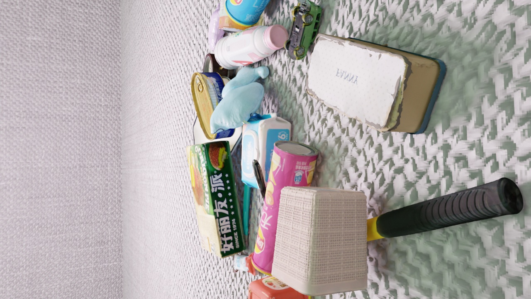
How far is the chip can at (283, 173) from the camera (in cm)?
60.7
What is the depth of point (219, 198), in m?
0.794
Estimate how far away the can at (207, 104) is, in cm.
79.2
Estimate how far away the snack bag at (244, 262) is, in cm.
79.0
